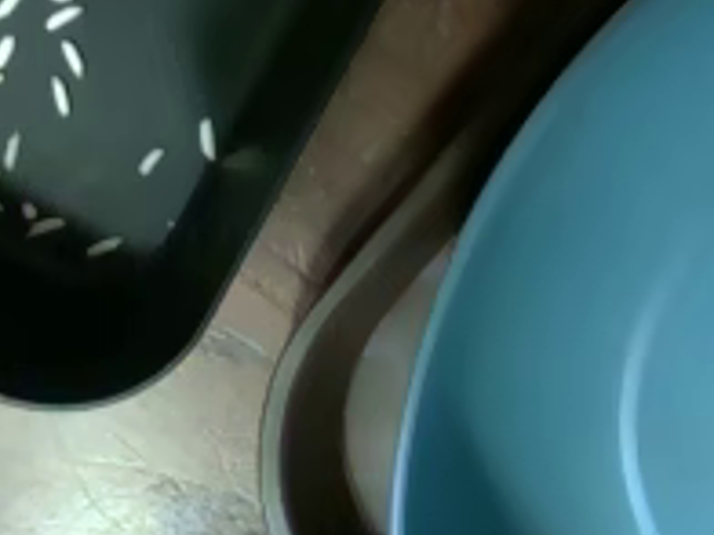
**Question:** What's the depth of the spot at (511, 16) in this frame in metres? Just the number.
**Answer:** 0.197

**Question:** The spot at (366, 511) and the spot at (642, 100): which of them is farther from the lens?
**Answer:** spot at (366, 511)

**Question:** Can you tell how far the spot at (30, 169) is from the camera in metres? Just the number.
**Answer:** 0.198

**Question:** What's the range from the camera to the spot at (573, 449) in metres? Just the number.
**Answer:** 0.208

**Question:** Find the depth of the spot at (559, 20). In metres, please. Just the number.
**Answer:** 0.197

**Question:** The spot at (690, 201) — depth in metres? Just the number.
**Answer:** 0.199

